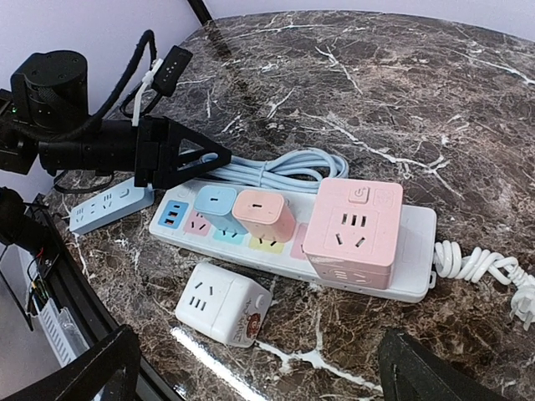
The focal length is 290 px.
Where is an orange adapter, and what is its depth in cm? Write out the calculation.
Pixel: (263, 215)
Edges: (232, 209), (295, 221)
Span in the image = √((295 − 232)² + (221 − 209)²) = 64 px
Actual span ≈ 5.3 cm
Depth = focal length × actual span / span in the image = 290 × 5.3 / 64 = 24.0 cm
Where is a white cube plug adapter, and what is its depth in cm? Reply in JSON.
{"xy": [224, 302], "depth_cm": 21.1}
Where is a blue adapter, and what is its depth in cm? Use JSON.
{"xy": [216, 209], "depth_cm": 23.9}
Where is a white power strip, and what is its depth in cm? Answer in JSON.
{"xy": [414, 230], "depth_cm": 20.8}
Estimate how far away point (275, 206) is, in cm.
22.0
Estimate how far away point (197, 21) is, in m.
0.79
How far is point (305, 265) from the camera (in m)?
0.23
